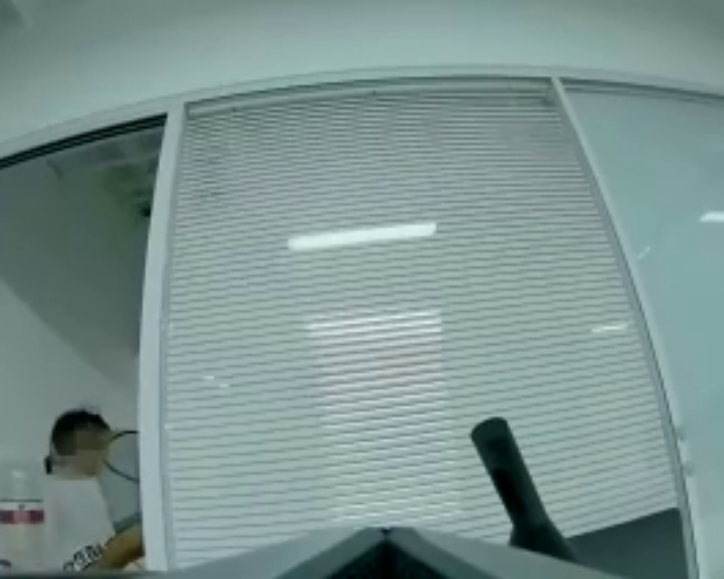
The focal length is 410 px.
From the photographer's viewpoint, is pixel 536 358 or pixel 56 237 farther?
pixel 56 237

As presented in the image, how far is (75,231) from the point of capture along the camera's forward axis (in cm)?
244.2

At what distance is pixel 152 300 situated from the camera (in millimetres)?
992

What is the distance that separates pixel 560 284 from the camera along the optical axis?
3.200 ft

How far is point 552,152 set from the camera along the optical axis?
114.5cm

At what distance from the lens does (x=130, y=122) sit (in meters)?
1.271

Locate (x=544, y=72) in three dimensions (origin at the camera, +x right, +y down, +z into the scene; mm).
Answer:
(593, -740, 1247)

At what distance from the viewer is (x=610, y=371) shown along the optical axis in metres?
0.878

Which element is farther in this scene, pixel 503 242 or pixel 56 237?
pixel 56 237

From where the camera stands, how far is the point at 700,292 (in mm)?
934

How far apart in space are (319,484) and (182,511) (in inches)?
12.64

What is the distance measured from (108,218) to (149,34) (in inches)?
71.51

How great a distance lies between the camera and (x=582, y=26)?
1375mm

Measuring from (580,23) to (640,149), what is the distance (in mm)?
650

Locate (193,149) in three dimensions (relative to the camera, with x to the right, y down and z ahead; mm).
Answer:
(-510, -427, 1209)

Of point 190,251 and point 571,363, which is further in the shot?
point 190,251

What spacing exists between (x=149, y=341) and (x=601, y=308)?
1.120 m

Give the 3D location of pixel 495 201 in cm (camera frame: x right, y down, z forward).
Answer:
(35.5, -24.2, 108.0)

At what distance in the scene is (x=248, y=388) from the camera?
0.917 m

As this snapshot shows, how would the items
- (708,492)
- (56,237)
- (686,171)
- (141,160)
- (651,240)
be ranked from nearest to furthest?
(708,492) → (651,240) → (686,171) → (56,237) → (141,160)

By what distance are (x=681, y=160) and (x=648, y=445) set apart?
0.946 metres

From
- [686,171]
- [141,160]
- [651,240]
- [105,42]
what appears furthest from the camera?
[141,160]

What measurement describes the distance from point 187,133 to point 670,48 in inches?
73.14
